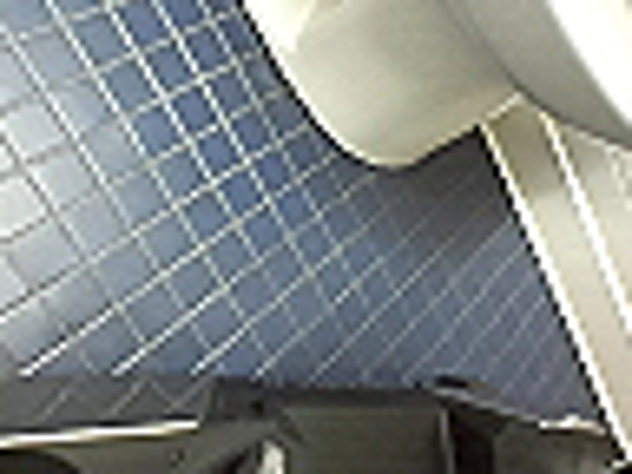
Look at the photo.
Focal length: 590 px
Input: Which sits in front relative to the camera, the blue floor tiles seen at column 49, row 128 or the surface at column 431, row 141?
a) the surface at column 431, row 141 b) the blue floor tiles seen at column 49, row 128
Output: b
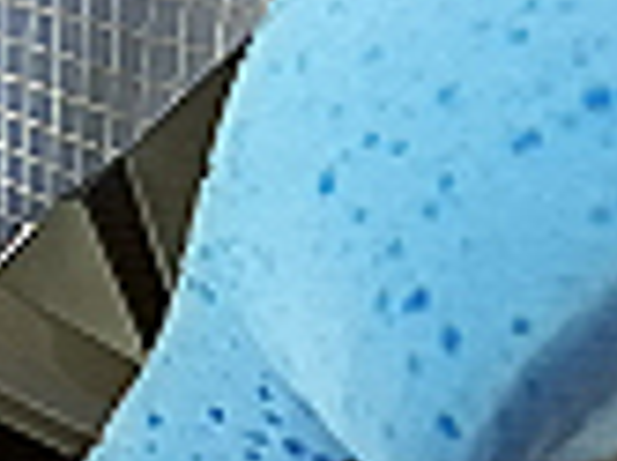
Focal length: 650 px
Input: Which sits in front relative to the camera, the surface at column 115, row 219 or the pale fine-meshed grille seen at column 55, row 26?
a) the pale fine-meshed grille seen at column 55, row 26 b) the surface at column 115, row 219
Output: b
